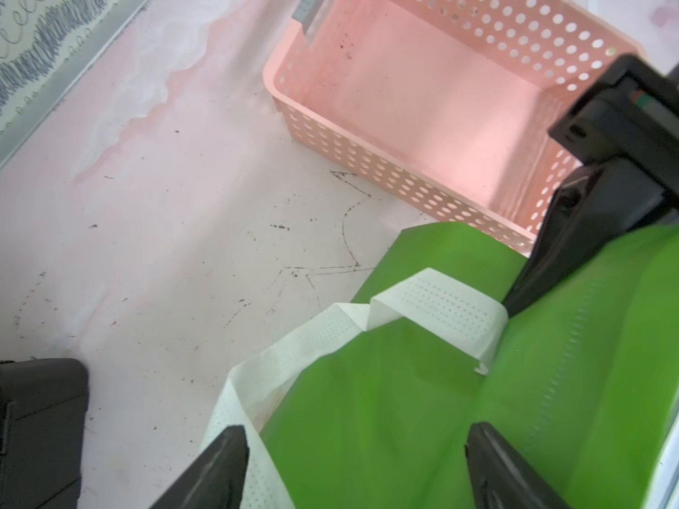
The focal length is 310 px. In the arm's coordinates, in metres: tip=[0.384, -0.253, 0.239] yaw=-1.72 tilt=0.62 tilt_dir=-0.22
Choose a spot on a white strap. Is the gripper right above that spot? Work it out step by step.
White strap: pixel (438, 304)
Spot straight below the gripper: (347, 354)
Error right in the picture ≈ 0.039 m
Error up in the picture ≈ 0.041 m
Picture right, in the arm's axes = (cos(yaw), sin(yaw)) = (cos(-1.72), sin(-1.72)) = (-0.149, -0.989)
Picture up, in the arm's axes = (-sin(yaw), cos(yaw)) = (0.989, -0.149)
Move = error right · picture right + error up · picture up = 0.039 · (-0.149, -0.989) + 0.041 · (0.989, -0.149) = (0.035, -0.045) m
New position = tip + move = (0.384, -0.253) + (0.035, -0.045) = (0.419, -0.298) m
Distance to move = √(0.035² + (-0.045)²) = 0.057 m
Lined up (within 0.02 m)? 0.057 ≥ 0.02, so no
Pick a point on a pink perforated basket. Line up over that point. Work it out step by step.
Pink perforated basket: pixel (351, 153)
Spot straight below the gripper: (347, 354)
Error right in the picture ≈ 0.004 m
Error up in the picture ≈ 0.176 m
Picture right, in the arm's axes = (cos(yaw), sin(yaw)) = (cos(-1.72), sin(-1.72)) = (-0.149, -0.989)
Picture up, in the arm's axes = (-sin(yaw), cos(yaw)) = (0.989, -0.149)
Move = error right · picture right + error up · picture up = 0.004 · (-0.149, -0.989) + 0.176 · (0.989, -0.149) = (0.173, -0.030) m
New position = tip + move = (0.384, -0.253) + (0.173, -0.030) = (0.557, -0.283) m
Distance to move = √(0.173² + (-0.030)²) = 0.176 m
Lined up already (within 0.02 m)? 0.176 ≥ 0.02, so no
